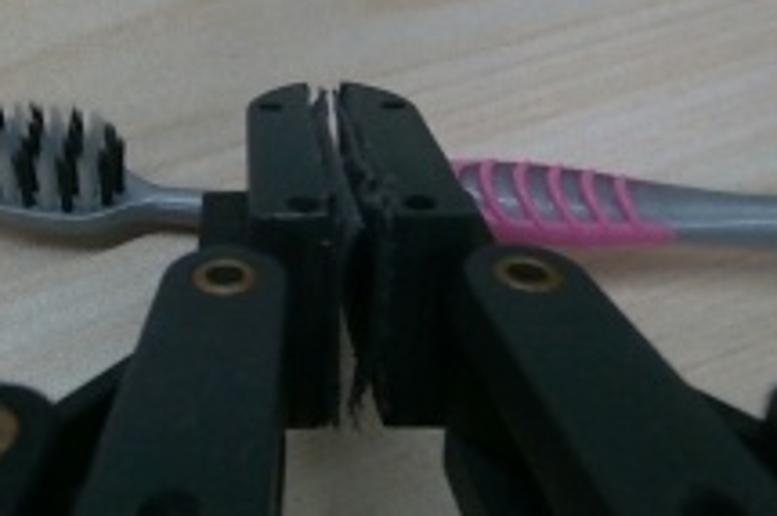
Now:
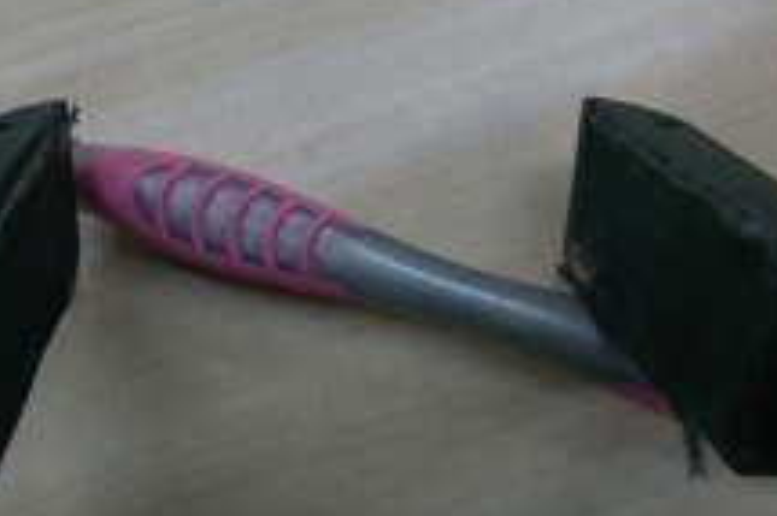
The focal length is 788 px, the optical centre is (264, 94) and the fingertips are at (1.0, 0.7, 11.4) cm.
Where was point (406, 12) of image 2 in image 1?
[663, 83]
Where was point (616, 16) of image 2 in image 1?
out of view
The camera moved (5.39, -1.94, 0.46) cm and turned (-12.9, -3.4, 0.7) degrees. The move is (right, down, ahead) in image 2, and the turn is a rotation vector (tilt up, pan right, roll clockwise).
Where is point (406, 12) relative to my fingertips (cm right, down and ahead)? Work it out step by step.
In image 1: (663, 83)
Lens distortion: small
Without the rotation = (663, 83) rotated by (12.9, 3.4, -0.7) degrees = (736, -107)
Shift in x = 736 − 406 = 330 px
Pixels from centre = 736 − 264 = 472 px
Depth = (focal length × move right − pixels from centre × move ahead) ÷ shift = (788 × 5.39 − 472 × 0.46) ÷ 330 = (4247.32 − 217.12) ÷ 330 = 4030.2 ÷ 330 = 12.2 cm
Right of the camera = (x − centre x) × depth ÷ focal length = (406 − 264) × 12.2 ÷ 788 = 2.2 cm
Down from the camera = (y − centre y) × depth ÷ focal length = (12 − 94) × 12.2 ÷ 788 = -1.3 cm
From the fingertips = (right, down, depth) − fingertips = (2.2, -1.3, 12.2) − (1.0, 0.7, 11.4) = (1.2, -2.0, 0.8) cm
Between the fingers? maybe
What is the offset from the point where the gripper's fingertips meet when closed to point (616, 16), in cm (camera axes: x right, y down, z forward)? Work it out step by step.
In image 1: out of view, so can't triangulate
Depth by eye ≈ 11.9 cm
Right of the camera = (x − centre x) × depth ÷ focal length = (616 − 264) × 11.9 ÷ 788 = 5.3 cm
Down from the camera = (y − centre y) × depth ÷ focal length = (16 − 94) × 11.9 ÷ 788 = -1.2 cm
From the fingertips = (right, down, depth) − fingertips = (5.3, -1.2, 11.9) − (1.0, 0.7, 11.4) = (4.3, -1.9, 0.5) cm
Between the fingers? maybe
